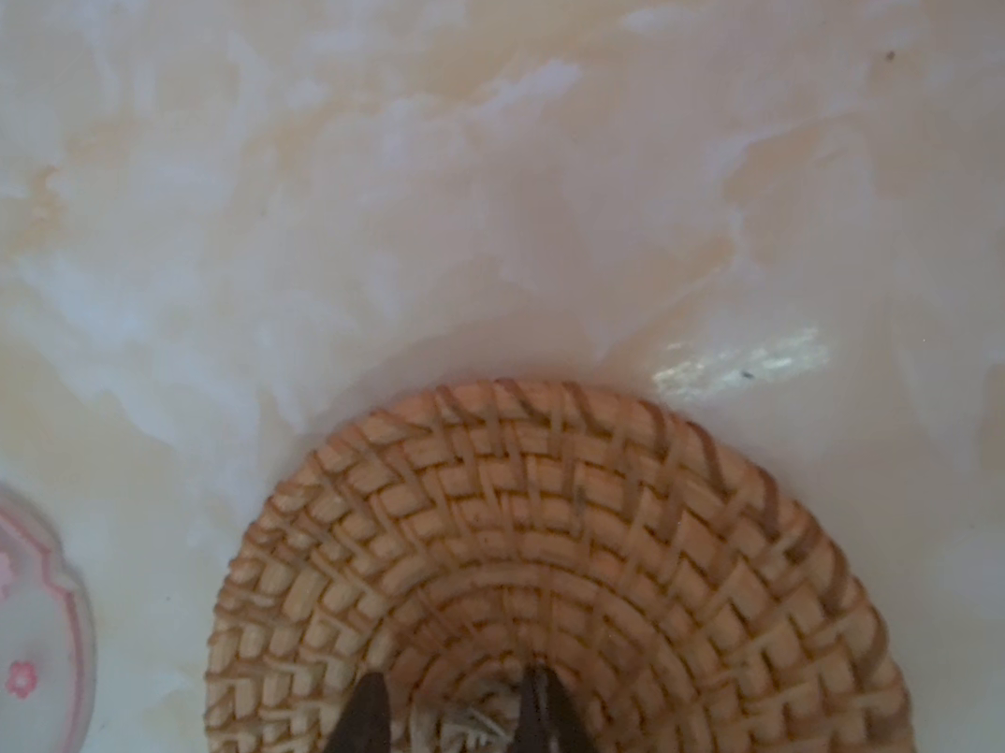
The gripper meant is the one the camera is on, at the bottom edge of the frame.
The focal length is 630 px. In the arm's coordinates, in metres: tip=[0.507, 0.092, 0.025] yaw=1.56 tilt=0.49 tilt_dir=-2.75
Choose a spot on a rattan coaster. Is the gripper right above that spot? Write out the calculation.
Rattan coaster: at (559, 587)
Where the gripper would land: (453, 704)
Error right in the picture ≈ 0.016 m
Error up in the picture ≈ 0.018 m
Picture right, in the arm's axes = (cos(yaw), sin(yaw)) = (cos(1.56), sin(1.56)) = (0.011, 1.000)
Picture up, in the arm's axes = (-sin(yaw), cos(yaw)) = (-1.000, 0.011)
Move = error right × picture right + error up × picture up = 0.016 × (0.011, 1.000) + 0.018 × (-1.000, 0.011) = (-0.018, 0.016) m
Target = tip + move = (0.507, 0.092) + (-0.018, 0.016) = (0.489, 0.108) m
Distance to move = √((-0.018)² + 0.016²) = 0.024 m
Lined up (within 0.02 m)? 0.024 ≥ 0.02, so no
